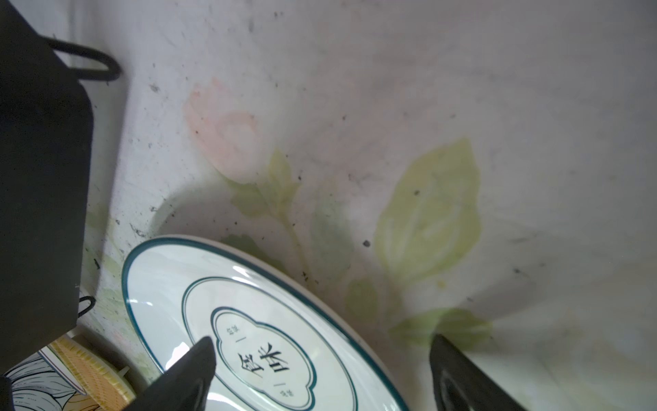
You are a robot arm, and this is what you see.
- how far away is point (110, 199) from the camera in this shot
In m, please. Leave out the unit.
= 0.155
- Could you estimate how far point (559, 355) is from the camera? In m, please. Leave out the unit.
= 0.079
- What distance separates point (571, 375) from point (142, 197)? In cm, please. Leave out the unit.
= 21.5
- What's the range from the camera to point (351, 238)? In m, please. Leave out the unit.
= 0.093
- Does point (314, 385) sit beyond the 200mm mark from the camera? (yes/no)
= no
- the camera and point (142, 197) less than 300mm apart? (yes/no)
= yes
